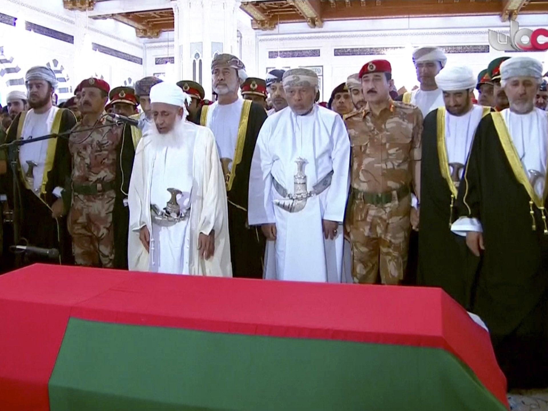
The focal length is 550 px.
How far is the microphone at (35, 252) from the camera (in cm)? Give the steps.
Edges: (11, 247), (59, 253)
True size across the line of sight ~ 18.6 cm
Size in pixels = sqrt((59 - 11)**2 + (253 - 247)**2) = 48 px
Distance = focal length * true size / size in pixels = 550 * 18.6 / 48 = 213.1 cm
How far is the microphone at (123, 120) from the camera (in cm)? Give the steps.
Edges: (107, 114), (142, 124)
True size across the line of sight ~ 16.4 cm
Size in pixels = sqrt((142 - 107)**2 + (124 - 114)**2) = 36 px
Distance = focal length * true size / size in pixels = 550 * 16.4 / 36 = 250.6 cm
